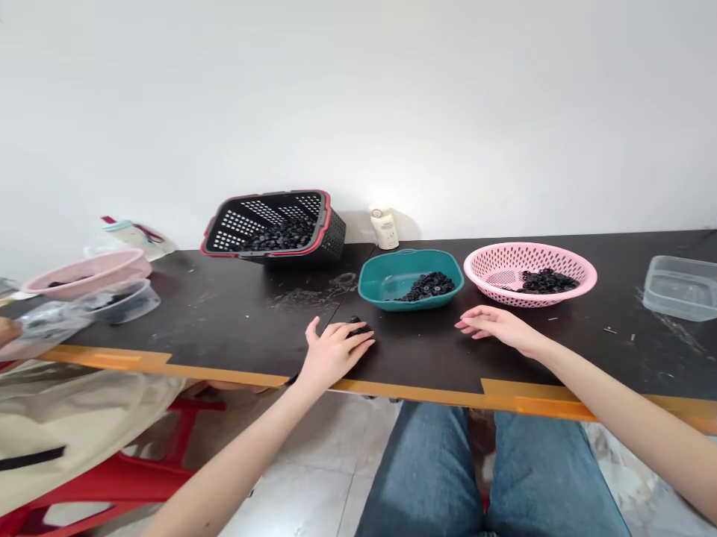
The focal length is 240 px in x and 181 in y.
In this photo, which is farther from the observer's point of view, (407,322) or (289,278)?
(289,278)

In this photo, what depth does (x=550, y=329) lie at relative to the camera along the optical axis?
0.366m

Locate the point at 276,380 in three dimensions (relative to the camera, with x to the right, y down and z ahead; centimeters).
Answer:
(-13.4, 25.3, 43.5)

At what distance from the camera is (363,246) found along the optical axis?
2.725ft

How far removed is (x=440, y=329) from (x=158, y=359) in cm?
59.7

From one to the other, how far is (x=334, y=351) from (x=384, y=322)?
0.150 metres

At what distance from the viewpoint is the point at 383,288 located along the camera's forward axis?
570 mm

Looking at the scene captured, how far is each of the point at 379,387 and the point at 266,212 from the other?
729 millimetres

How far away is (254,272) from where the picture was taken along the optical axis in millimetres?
855

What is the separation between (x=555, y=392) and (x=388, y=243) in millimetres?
606

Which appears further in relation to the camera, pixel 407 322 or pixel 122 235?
pixel 122 235

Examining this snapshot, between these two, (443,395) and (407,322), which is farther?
(407,322)

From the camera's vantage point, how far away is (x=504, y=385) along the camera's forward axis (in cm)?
30.7

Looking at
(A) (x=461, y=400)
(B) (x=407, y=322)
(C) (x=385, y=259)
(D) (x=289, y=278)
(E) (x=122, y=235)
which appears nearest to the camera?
(A) (x=461, y=400)

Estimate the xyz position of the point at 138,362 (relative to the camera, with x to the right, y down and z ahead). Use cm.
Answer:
(-44.9, 26.1, 58.9)

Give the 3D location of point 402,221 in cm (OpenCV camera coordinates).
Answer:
(14.5, -20.4, 75.7)

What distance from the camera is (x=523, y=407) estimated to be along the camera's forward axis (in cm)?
28.1

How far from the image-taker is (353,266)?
2.397 ft

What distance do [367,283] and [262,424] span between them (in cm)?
33.0

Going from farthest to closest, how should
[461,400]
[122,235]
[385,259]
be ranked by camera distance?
[122,235] → [385,259] → [461,400]

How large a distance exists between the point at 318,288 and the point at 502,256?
48.6 centimetres

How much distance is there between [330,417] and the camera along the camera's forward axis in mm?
997

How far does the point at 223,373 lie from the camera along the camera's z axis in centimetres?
48.5
